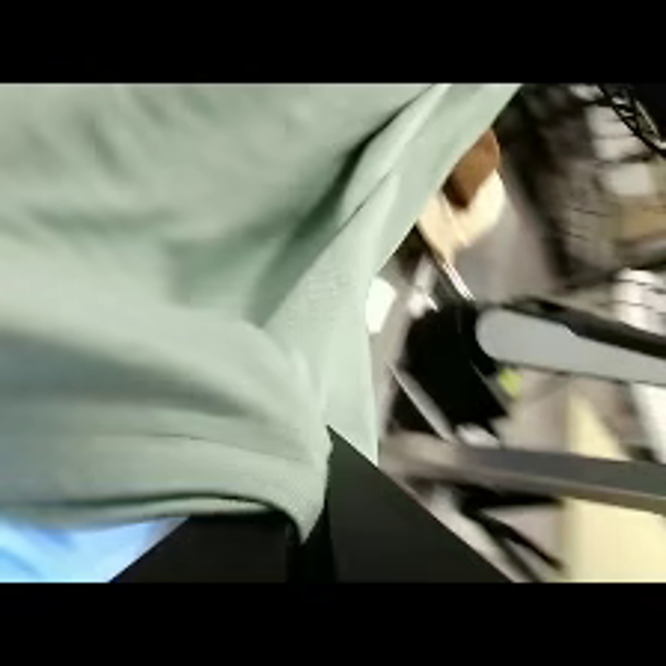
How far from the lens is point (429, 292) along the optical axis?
871mm

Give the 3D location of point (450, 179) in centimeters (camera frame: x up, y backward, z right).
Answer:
(20.4, -88.2, 17.3)

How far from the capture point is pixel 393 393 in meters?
0.754

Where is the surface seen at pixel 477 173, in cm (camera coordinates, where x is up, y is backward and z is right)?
(21.4, -89.2, 20.9)

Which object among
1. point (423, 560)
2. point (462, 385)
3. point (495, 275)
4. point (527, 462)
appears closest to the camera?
point (423, 560)

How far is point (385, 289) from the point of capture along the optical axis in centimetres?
82.6

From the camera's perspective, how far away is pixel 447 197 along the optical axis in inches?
35.38

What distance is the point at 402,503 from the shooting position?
12.8 centimetres

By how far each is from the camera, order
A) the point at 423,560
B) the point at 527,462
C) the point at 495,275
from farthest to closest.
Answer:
the point at 495,275
the point at 527,462
the point at 423,560

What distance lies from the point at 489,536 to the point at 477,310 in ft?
0.874

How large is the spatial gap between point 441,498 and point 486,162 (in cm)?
42.6

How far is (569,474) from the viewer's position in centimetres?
50.6

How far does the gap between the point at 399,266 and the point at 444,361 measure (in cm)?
15.5

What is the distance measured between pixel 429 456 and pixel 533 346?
0.504 feet

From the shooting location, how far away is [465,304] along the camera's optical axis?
76.6 centimetres

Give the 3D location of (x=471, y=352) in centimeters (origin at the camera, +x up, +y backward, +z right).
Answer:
(-0.8, -74.1, 16.7)

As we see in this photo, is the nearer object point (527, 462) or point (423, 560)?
point (423, 560)

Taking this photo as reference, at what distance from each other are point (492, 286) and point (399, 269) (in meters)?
0.258

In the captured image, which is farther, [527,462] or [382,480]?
[527,462]

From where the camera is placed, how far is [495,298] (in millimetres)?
1061

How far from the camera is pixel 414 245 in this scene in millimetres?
899

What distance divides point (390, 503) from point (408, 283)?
0.749 m

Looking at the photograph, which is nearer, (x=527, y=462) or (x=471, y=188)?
(x=527, y=462)
